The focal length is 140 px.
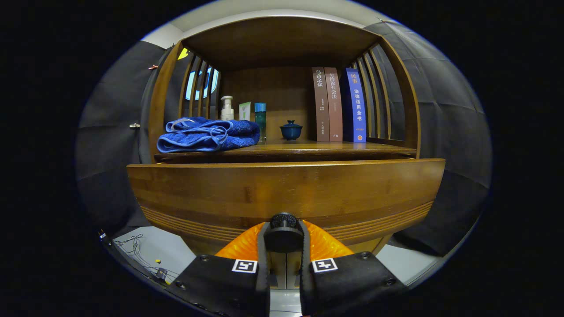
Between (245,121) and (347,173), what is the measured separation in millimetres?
229

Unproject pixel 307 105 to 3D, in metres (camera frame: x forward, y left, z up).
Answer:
(0.509, -0.087, 0.258)

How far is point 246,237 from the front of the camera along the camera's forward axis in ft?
0.332

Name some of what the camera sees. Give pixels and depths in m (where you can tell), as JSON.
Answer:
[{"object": "folded blue towel", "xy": [207, 134]}, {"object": "teal bottle", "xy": [261, 121]}, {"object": "dark blue lidded cup", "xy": [290, 130], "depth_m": 0.424}, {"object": "white pump bottle", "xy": [227, 109], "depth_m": 0.415}, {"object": "small box", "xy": [245, 110], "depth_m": 0.425}, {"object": "dark round drawer knob", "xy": [283, 220]}]

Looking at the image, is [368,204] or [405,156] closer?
[368,204]

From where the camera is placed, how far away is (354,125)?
0.356 metres

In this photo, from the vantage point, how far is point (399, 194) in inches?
5.60

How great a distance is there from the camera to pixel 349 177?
13.6 cm

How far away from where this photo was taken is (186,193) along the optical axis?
13.8 centimetres

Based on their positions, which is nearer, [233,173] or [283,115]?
[233,173]

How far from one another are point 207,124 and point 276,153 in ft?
0.481

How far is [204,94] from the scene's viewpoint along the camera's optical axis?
382 millimetres

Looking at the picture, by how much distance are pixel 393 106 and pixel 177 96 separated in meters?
1.477

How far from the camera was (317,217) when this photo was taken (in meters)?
0.146

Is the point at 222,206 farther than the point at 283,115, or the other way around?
the point at 283,115

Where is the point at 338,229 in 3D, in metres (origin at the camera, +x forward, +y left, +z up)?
(0.149, -0.064, -0.090)

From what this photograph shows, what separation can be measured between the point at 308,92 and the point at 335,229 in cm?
53.8

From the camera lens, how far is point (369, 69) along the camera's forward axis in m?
0.284
